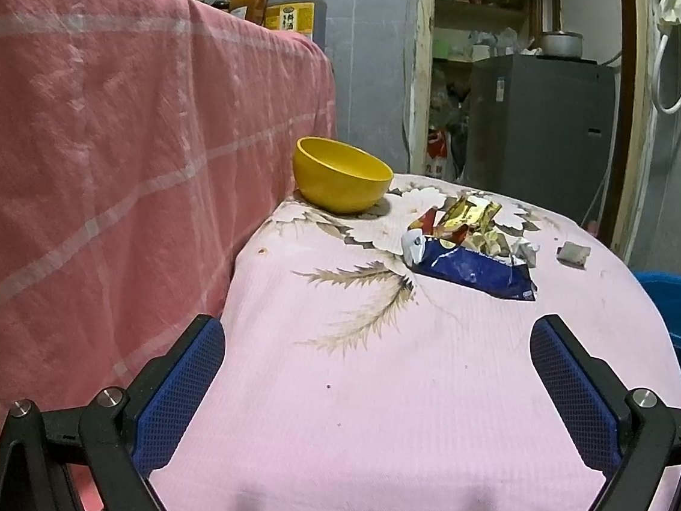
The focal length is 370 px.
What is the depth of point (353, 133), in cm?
94.1
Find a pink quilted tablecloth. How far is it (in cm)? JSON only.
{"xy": [372, 410], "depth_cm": 19.5}
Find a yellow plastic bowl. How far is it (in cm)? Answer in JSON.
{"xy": [342, 183], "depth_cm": 44.3}
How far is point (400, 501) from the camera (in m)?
0.139
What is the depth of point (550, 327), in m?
0.099
